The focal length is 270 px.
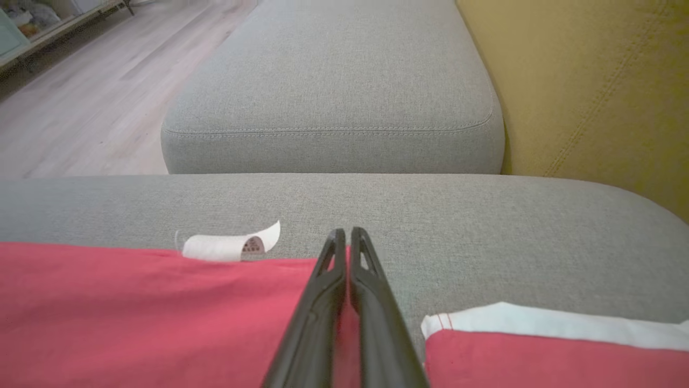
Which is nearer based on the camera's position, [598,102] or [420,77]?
[598,102]

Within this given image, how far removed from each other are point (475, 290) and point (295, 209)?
153 millimetres

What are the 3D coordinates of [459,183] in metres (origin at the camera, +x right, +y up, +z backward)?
(0.113, 0.032, -0.261)

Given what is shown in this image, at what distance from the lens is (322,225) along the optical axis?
219mm

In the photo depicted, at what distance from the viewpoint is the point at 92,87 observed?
4.396 ft

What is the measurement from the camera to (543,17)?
0.31 meters

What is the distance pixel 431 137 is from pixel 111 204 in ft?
1.23

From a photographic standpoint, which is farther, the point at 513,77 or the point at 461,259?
the point at 513,77

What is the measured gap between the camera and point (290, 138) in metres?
0.38

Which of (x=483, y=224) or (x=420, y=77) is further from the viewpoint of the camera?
(x=420, y=77)

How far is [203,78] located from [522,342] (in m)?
0.55

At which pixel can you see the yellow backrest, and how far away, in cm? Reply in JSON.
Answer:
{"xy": [591, 81], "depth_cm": 25.8}

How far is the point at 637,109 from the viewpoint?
0.795 ft

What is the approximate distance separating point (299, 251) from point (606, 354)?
0.18 m

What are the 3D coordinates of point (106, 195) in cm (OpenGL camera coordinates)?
(-25.1, 2.1, -27.1)

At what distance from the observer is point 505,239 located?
0.20 meters

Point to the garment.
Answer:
(135,313)

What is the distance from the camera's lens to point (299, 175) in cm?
28.8

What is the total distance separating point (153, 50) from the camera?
1.56 meters
